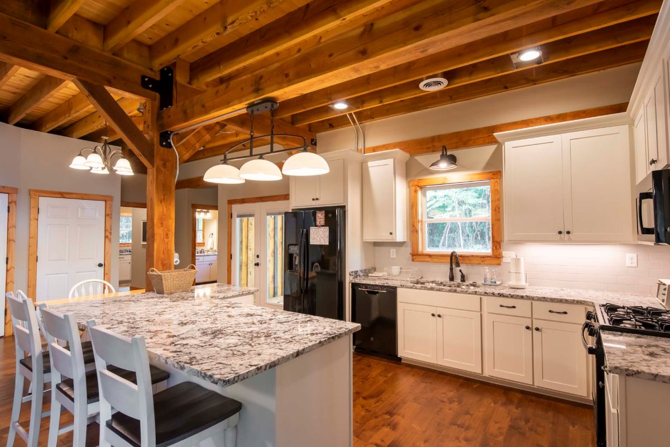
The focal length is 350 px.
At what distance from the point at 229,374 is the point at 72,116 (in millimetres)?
4637

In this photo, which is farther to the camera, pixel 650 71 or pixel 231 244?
pixel 231 244

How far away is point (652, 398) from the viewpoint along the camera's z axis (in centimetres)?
135

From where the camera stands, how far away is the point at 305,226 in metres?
4.11

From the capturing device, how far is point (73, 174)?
5.11 metres

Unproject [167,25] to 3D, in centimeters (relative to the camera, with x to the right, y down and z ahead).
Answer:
(-133, -158, 279)

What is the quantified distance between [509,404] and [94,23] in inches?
176

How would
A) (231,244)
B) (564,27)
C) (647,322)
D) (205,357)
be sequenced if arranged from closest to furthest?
(205,357), (647,322), (564,27), (231,244)

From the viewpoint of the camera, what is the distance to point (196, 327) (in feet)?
6.00

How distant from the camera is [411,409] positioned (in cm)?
271

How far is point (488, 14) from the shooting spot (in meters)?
1.71

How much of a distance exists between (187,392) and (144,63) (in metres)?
2.86

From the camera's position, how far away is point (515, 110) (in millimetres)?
3504

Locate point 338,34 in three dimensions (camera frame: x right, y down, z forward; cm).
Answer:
(2, -149, 276)

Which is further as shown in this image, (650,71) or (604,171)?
(604,171)

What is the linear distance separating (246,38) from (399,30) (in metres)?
1.52

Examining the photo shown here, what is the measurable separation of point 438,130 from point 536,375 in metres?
2.60

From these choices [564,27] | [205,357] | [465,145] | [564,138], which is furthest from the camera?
[465,145]

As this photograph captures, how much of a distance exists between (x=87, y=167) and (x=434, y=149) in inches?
141

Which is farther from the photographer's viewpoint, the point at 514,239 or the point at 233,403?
the point at 514,239

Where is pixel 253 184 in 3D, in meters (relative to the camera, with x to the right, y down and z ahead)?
(-1.37, -0.66, 5.90)

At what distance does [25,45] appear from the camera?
241 cm

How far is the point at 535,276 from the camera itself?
3.36 m
